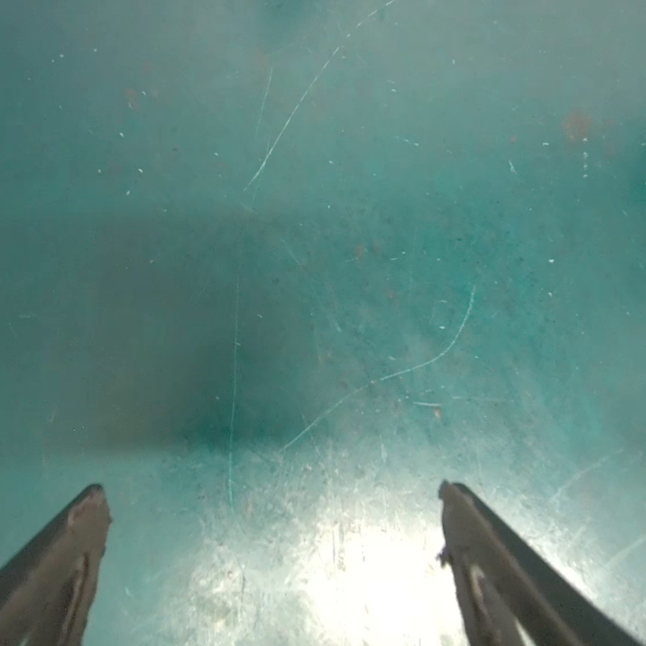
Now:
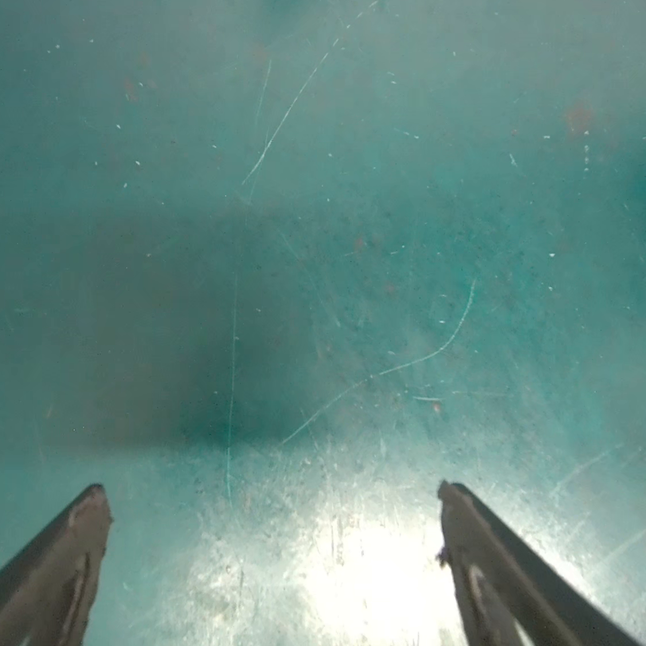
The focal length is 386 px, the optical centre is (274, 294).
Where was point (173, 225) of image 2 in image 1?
[176, 232]
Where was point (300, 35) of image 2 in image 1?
[300, 44]
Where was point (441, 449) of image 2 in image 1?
[442, 454]
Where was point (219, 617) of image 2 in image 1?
[220, 623]
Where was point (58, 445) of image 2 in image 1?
[60, 450]
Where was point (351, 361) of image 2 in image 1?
[352, 366]
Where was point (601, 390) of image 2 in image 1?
[601, 395]
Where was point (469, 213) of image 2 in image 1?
[469, 219]
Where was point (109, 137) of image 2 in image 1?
[112, 144]
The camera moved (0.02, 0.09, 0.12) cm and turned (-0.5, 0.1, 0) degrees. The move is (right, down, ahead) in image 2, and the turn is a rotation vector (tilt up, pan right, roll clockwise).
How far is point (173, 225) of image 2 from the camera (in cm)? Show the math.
Same point in image 1: (176, 232)
Lens distortion: small
Without the rotation = (176, 232) rotated by (0.5, -0.1, 0) degrees = (175, 229)
Disparity in y = 229 - 225 = 4 px, too small to triangulate
Estimated depth: about 16.7 cm
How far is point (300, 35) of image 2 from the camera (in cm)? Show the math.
Same point in image 1: (300, 44)
Lens distortion: small, but non-square pixels can throw off triangulation
Estimated depth: about 18.5 cm
